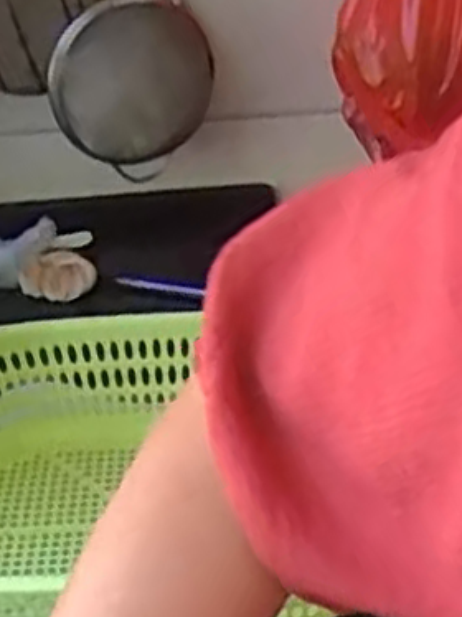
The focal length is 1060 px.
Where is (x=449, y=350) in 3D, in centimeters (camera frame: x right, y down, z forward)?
(6.2, 1.2, 29.9)

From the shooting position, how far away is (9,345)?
0.708 m

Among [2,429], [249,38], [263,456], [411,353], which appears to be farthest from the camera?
[249,38]

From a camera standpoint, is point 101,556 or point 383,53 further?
point 383,53

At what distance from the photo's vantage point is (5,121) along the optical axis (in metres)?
0.926

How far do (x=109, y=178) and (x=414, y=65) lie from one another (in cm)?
36.7

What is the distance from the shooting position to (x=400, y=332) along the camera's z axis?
31.2 cm

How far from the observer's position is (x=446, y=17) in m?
0.718

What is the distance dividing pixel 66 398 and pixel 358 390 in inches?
17.18

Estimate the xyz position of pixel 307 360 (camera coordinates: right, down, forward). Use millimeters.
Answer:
(25, 17, 338)

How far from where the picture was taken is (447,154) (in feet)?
0.997

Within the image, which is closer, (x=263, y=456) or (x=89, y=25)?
(x=263, y=456)

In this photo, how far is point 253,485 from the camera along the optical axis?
34.2 cm

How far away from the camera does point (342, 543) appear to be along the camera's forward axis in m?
0.345

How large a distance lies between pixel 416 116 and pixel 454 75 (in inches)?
1.59

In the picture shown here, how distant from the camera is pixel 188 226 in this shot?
0.977 m

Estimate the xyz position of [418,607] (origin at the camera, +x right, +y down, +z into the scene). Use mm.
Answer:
(62, 99, 344)

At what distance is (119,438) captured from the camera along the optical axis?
732 mm

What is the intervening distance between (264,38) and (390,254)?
684mm

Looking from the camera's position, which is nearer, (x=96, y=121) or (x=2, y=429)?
(x=2, y=429)

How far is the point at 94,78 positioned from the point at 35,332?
25.4 cm

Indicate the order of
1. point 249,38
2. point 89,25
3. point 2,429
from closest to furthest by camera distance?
point 2,429
point 89,25
point 249,38

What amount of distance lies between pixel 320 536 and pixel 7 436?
1.345 ft
